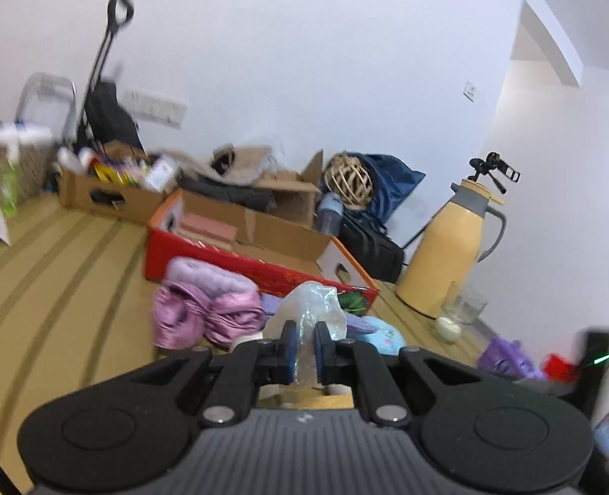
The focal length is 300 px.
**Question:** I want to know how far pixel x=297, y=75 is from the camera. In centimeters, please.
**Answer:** 97.2 centimeters

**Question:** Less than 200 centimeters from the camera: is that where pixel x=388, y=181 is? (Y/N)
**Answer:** Y

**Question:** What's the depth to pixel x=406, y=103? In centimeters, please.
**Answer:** 112.8 centimeters

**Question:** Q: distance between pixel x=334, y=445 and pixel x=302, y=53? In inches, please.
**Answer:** 46.4 inches

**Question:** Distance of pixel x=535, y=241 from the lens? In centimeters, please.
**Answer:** 165.4 centimeters

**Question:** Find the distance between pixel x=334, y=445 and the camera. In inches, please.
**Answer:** 1.8 inches

